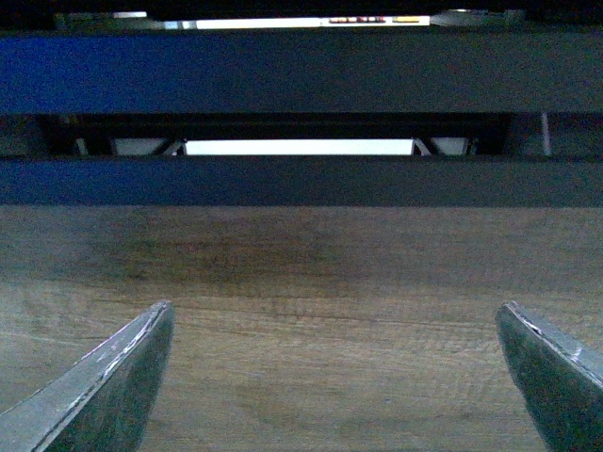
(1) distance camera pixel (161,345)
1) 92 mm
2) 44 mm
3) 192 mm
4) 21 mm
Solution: 1) 92 mm
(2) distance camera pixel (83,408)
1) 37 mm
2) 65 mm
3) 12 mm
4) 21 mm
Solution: 2) 65 mm
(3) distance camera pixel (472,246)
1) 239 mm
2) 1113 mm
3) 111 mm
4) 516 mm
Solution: 1) 239 mm
